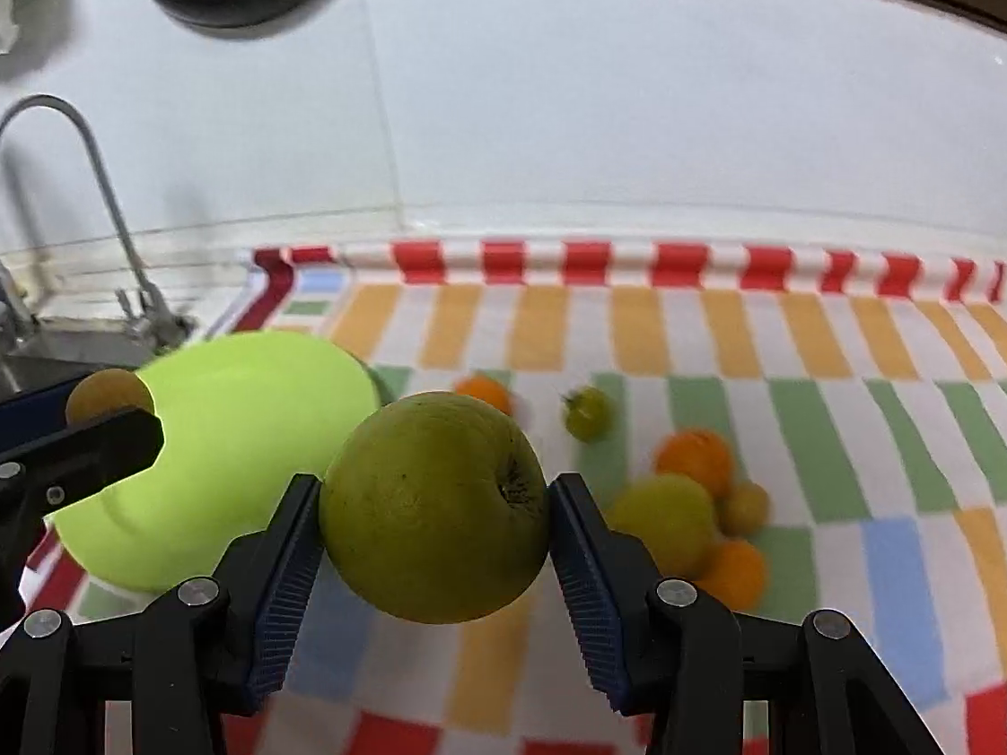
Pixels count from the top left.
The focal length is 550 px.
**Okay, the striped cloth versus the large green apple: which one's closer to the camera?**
large green apple

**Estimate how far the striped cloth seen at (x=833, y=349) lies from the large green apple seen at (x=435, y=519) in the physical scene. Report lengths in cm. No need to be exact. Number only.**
36

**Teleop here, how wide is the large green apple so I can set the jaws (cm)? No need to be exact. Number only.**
5

